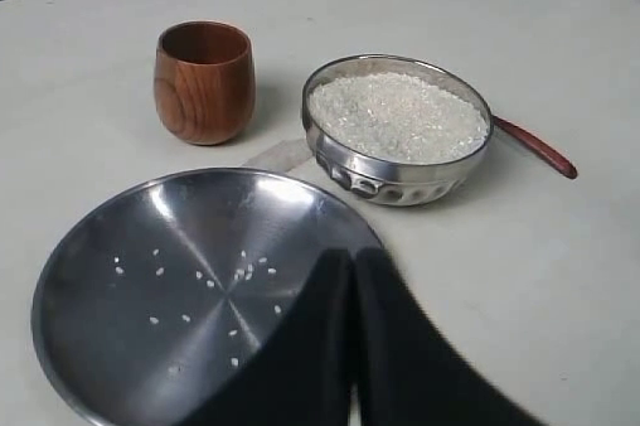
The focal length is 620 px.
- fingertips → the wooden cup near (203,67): 0.333 meters
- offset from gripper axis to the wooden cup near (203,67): 0.100 meters to the left, 0.037 meters down
